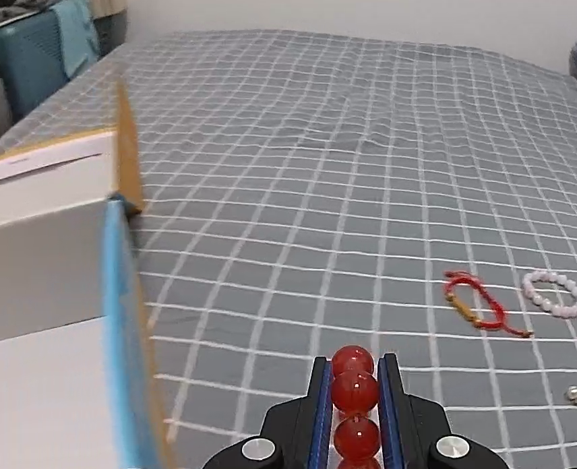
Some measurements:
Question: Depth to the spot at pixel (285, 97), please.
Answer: About 33.9 inches.

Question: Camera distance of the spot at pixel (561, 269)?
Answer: About 16.2 inches.

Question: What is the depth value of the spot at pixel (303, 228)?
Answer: About 18.9 inches.

